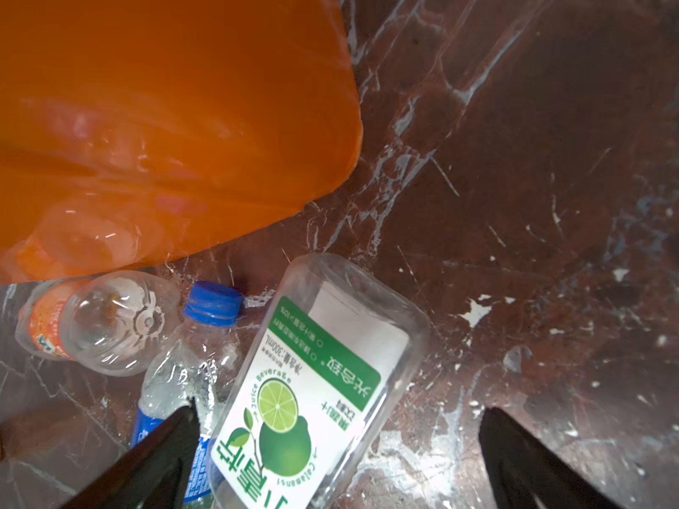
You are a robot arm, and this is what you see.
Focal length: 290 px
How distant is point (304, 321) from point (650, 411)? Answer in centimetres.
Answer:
13.2
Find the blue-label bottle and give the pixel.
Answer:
(198, 352)
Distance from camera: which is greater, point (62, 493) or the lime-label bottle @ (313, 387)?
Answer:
point (62, 493)
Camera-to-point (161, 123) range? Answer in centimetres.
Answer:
6.4
